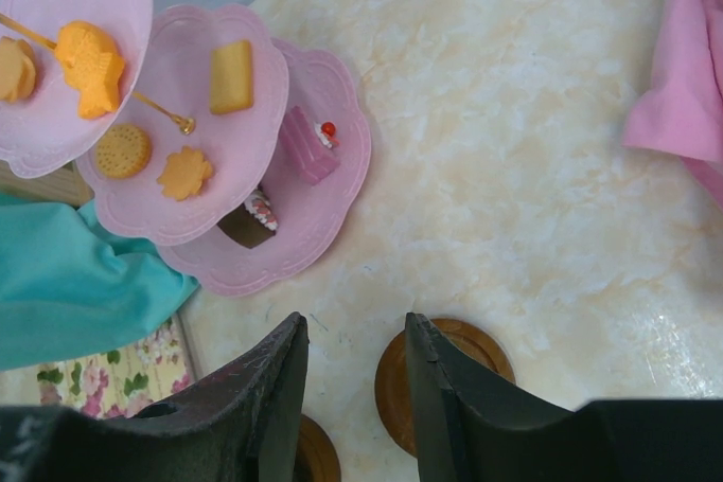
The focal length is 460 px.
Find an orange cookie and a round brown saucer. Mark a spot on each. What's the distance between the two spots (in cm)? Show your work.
Orange cookie: pixel (187, 170), depth ≈ 34.6 cm
Round brown saucer: pixel (471, 339), depth ≈ 34.5 cm
Gap in the image plane ≈ 25.0 cm
Depth gap = 34.6 − 34.5 = 0.1 cm
Total distance = √(gap in the image plane² + depth gap²) = √(25.0² + 0.1²) = 25.0 cm
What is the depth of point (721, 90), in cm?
28.5
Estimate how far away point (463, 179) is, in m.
0.381
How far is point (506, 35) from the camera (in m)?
0.388
